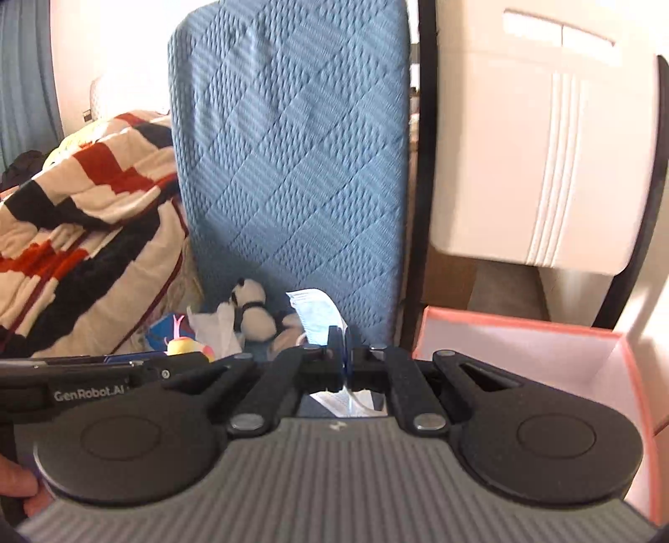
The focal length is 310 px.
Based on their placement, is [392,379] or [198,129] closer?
[392,379]

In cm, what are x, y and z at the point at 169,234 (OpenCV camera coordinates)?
(-29.1, -3.9, 47.5)

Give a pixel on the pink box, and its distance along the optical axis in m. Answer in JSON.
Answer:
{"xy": [543, 359], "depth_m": 0.349}

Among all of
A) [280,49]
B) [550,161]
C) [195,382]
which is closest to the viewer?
[195,382]

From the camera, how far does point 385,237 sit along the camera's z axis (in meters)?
0.372

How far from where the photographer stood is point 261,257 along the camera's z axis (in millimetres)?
479

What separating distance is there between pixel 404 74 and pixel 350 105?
0.072 meters

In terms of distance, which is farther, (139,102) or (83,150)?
(139,102)

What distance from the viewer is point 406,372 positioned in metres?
0.079

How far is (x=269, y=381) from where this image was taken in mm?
73

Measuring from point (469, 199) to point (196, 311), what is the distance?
19.61 inches

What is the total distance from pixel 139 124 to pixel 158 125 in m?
0.060

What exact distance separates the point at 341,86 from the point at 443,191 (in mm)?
166

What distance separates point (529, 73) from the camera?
24.0 cm

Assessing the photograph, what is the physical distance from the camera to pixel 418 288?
0.390 m

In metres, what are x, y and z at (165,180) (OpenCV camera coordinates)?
(-0.349, -0.154, 0.543)

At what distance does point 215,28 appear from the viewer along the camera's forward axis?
1.032ft

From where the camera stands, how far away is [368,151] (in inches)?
13.17
